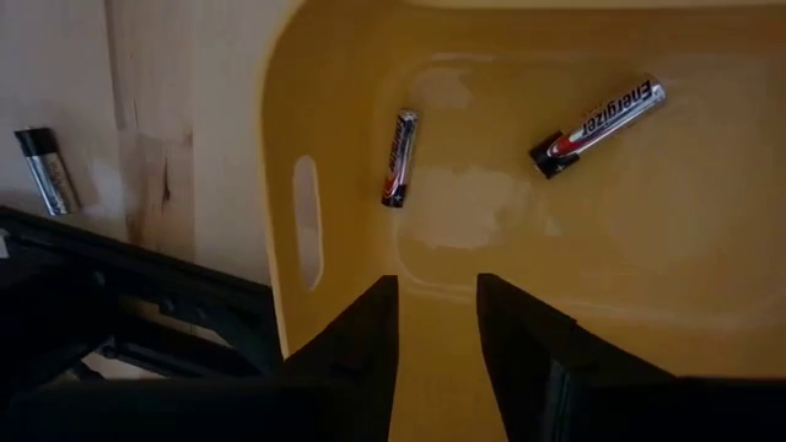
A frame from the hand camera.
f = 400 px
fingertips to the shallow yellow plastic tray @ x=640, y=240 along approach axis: 60 millimeters.
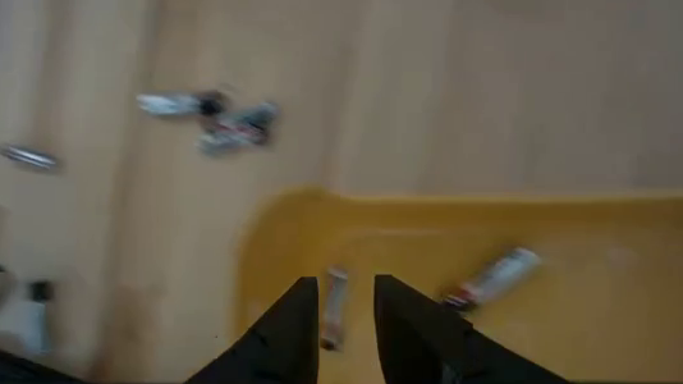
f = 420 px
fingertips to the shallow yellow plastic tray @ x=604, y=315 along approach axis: 68 millimeters.
